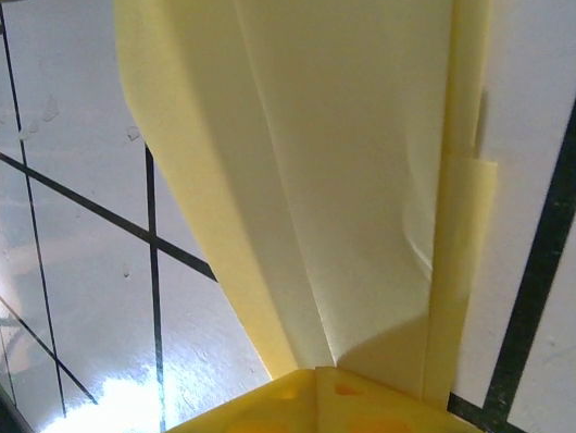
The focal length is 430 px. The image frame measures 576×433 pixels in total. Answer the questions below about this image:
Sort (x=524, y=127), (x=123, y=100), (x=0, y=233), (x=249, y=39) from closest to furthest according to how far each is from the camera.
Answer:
1. (x=524, y=127)
2. (x=249, y=39)
3. (x=123, y=100)
4. (x=0, y=233)

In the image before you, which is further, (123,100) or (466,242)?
(123,100)

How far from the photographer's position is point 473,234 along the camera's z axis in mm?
64

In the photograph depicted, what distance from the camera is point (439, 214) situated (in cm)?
6.8

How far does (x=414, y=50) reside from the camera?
65 millimetres

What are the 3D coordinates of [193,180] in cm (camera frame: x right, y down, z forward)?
(-2.3, -0.9, 10.9)

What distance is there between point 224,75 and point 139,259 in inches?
2.79

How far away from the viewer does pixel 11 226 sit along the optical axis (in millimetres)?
226

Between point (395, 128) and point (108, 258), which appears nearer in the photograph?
point (395, 128)

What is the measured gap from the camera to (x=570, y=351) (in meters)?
0.058

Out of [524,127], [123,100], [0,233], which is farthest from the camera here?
[0,233]

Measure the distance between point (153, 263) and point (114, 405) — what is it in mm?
89

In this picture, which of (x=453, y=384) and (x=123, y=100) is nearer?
(x=453, y=384)

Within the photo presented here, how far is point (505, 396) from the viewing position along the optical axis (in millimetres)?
65

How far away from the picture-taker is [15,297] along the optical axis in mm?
252

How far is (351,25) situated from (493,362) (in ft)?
0.193

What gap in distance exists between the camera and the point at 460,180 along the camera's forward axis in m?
0.064

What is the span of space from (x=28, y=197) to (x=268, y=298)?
0.499ft

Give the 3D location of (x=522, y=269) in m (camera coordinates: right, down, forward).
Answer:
(0.034, 0.008, 0.060)

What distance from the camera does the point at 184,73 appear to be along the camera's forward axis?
0.102m

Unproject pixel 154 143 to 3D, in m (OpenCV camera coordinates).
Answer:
(-0.035, -0.019, 0.116)

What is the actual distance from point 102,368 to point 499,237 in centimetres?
17.5

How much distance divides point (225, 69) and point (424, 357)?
0.071m
